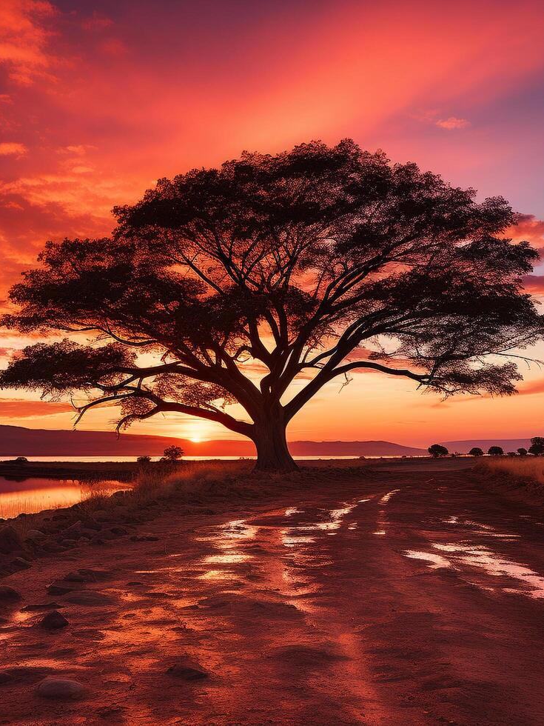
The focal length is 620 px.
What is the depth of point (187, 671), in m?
4.062
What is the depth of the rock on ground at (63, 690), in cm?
377.0
